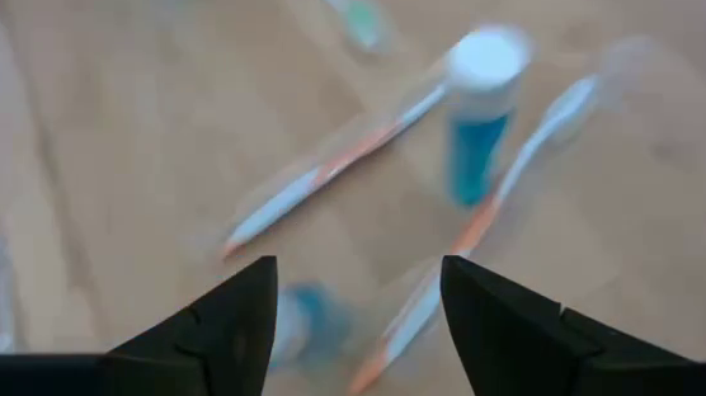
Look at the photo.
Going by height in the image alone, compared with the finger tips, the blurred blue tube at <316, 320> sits lower.
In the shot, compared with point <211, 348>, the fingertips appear higher.
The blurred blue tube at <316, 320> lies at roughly 7.8 inches from the camera.
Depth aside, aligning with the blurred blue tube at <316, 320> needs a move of 0.5 inches to the left and 2.7 inches down.
